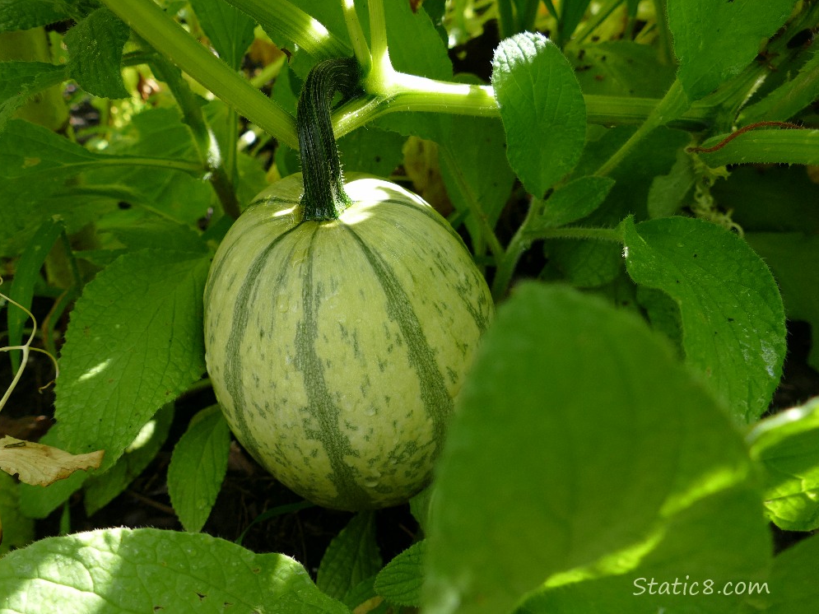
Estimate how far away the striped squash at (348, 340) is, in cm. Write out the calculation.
Edges: (348, 175), (348, 510)
Physical span ≈ 14.9 cm
Span in pixels = 510 − 175 = 335 px
Focal length ≈ 980 px
Distance = focal length × physical span ÷ span in pixels = 980 × 14.9 ÷ 335 = 43.6 cm
